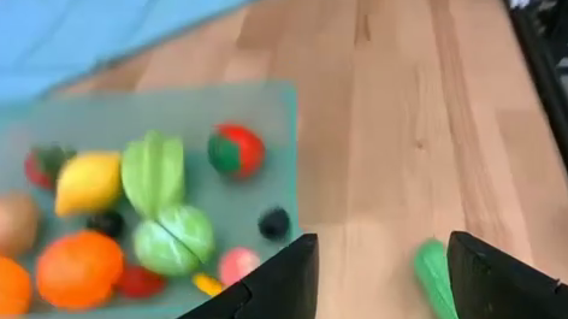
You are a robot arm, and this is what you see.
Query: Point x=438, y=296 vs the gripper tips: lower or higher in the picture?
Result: lower
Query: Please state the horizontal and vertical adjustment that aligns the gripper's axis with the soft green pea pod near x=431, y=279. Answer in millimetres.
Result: right 49, down 89
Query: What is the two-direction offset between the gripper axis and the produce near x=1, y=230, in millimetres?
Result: left 249, down 65
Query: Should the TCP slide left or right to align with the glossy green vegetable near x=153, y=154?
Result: left
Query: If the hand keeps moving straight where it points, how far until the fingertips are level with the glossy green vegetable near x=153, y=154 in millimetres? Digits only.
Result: 197
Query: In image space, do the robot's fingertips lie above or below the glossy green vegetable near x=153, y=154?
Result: below
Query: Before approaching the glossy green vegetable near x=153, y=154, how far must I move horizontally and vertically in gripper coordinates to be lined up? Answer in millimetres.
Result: left 157, down 23
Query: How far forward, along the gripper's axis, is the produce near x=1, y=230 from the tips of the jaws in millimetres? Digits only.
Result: 147
